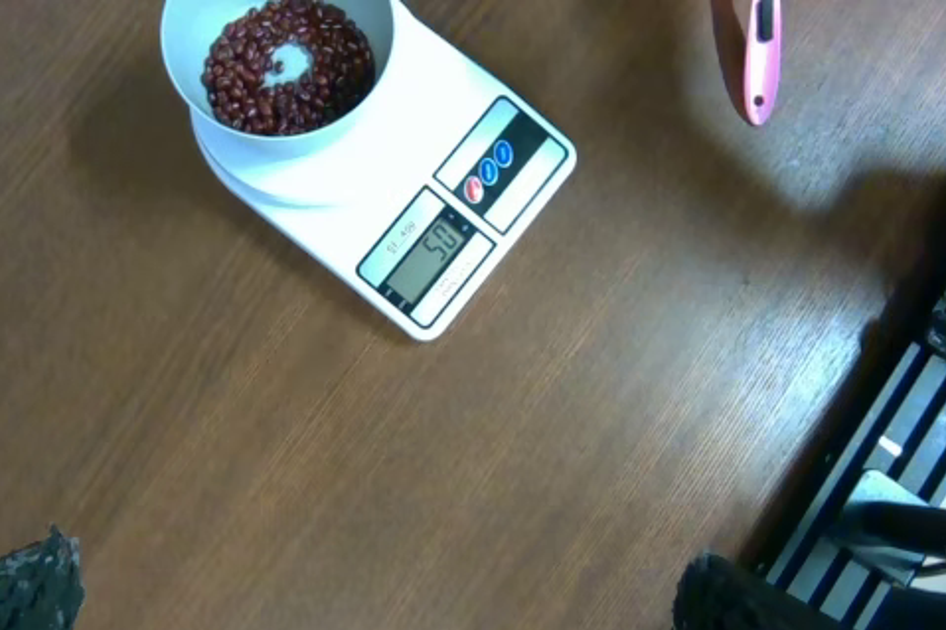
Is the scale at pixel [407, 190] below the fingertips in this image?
No.
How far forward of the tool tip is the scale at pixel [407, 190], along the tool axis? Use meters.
~0.31 m.
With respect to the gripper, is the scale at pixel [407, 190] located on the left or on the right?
Right.
